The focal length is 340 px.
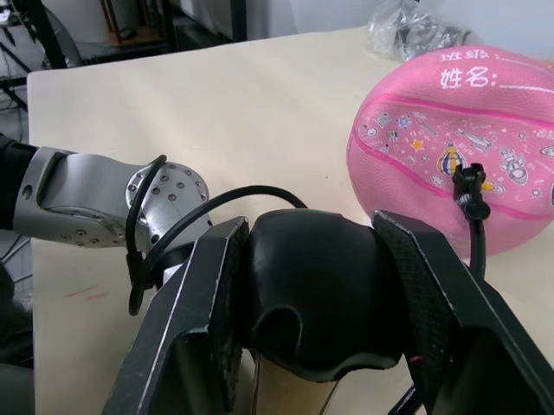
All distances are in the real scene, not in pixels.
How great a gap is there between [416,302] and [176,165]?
8.27 inches

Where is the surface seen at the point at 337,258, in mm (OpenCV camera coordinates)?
(14, 12, 75)

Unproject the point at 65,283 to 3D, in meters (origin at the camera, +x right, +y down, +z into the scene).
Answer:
(-0.167, 0.062, 0.267)

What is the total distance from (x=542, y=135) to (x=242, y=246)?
0.228 m

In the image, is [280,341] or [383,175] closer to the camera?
[280,341]

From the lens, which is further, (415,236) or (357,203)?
(357,203)

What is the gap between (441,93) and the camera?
0.234 metres

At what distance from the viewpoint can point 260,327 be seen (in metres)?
0.068

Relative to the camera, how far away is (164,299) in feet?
0.205

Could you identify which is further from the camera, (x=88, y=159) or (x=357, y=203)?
(x=357, y=203)

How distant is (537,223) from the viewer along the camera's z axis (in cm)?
20.9

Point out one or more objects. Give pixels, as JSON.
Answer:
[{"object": "needle", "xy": [467, 183]}]

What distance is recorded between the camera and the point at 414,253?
71 millimetres

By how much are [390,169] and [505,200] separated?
0.074 m

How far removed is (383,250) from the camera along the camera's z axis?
3.22 inches

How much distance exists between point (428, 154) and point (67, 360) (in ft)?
0.930

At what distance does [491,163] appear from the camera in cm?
22.1

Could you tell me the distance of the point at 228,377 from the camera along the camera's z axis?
68 mm
